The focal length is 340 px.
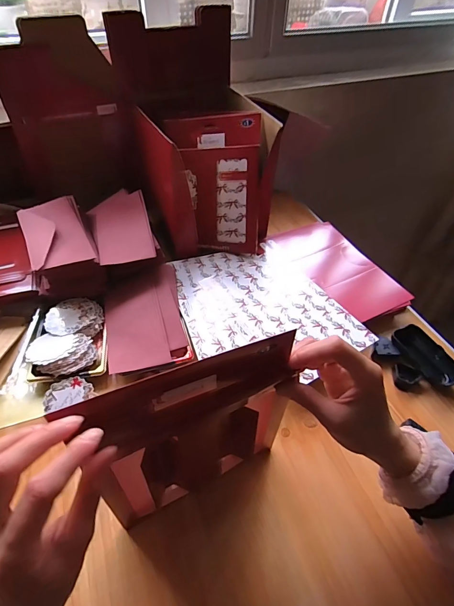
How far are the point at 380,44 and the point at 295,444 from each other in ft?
3.79

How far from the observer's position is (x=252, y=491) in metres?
0.40

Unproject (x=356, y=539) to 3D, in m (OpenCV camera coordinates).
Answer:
(0.142, 0.261, 0.376)

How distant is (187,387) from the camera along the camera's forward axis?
0.27m

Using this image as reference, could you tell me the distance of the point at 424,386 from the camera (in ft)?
1.69

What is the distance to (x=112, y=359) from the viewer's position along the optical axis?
507mm

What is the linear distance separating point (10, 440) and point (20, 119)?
2.072 feet

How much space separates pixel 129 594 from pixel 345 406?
11.37 inches

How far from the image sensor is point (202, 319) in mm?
552

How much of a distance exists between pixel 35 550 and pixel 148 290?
0.43 meters

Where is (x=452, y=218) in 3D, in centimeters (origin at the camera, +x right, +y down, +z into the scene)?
(86.1, -32.1, 134.8)

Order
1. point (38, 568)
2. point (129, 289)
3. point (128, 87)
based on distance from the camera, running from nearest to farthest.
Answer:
point (38, 568)
point (129, 289)
point (128, 87)

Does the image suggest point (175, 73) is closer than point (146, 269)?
No

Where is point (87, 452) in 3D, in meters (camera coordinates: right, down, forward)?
(-0.087, 0.093, 0.207)

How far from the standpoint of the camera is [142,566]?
0.35 m

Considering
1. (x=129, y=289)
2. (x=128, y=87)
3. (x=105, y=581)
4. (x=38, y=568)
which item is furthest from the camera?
(x=128, y=87)

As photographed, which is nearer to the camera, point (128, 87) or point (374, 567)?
point (374, 567)

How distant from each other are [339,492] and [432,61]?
121.9 cm

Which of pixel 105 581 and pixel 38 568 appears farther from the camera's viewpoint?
pixel 105 581

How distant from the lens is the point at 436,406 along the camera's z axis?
492 millimetres

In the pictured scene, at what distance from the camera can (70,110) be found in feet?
2.08

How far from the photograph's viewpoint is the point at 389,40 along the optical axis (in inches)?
39.82

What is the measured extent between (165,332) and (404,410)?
36.7cm
